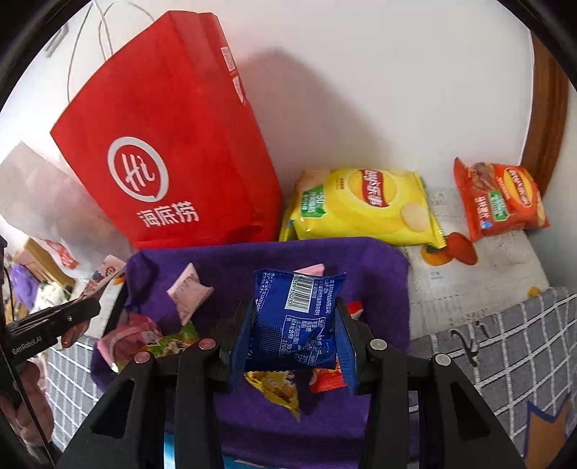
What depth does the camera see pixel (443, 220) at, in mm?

252 mm

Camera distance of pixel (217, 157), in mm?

163 mm

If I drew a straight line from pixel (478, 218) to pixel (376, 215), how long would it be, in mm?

148 mm

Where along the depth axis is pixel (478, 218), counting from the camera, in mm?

211 mm

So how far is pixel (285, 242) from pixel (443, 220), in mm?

216 mm

